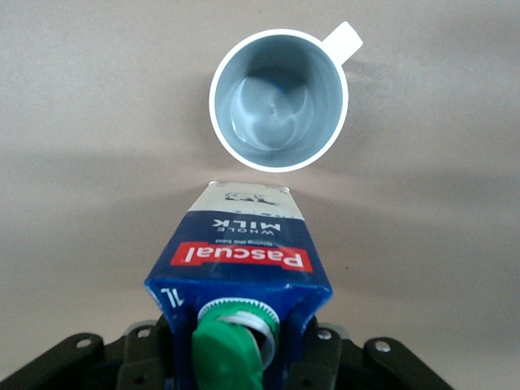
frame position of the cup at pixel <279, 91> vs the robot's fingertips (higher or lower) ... higher
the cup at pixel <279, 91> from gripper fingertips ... 0.187 m
